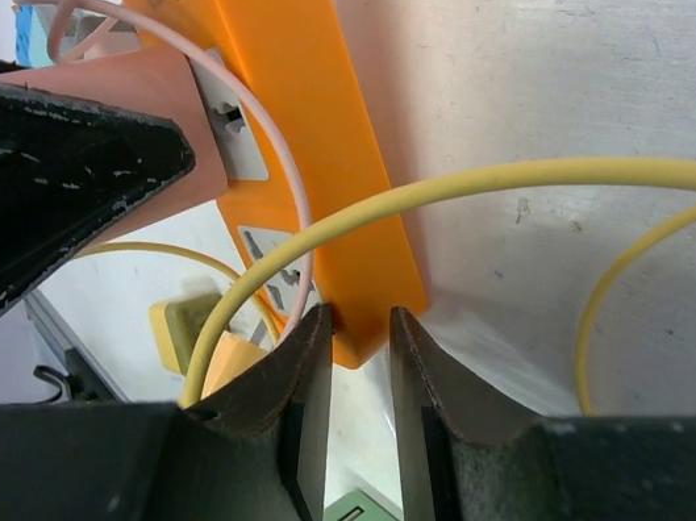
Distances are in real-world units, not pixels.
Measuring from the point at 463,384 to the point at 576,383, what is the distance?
6.5 cm

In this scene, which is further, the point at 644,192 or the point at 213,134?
the point at 213,134

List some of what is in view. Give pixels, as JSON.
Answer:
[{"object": "yellow wire", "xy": [490, 182]}]

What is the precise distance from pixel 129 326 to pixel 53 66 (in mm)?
327

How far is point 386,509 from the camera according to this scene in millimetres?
214

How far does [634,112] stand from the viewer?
0.360 ft

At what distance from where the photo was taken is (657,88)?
0.105 meters

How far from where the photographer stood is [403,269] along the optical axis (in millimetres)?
150

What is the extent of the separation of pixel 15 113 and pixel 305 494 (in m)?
0.092

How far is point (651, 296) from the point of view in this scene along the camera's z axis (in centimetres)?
11.6

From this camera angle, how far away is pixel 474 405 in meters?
0.077

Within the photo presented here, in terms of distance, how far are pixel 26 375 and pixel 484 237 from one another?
2.566ft

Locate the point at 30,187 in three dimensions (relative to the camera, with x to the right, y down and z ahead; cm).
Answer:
(-6.5, -1.5, 10.7)

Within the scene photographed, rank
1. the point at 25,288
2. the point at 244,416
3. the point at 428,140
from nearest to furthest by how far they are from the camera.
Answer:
the point at 244,416 < the point at 25,288 < the point at 428,140

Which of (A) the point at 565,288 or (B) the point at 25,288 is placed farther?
(A) the point at 565,288

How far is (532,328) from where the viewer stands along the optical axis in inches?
5.60

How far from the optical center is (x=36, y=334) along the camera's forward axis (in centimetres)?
70.0

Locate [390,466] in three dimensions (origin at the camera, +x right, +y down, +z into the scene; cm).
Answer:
(1.7, 8.2, 20.6)
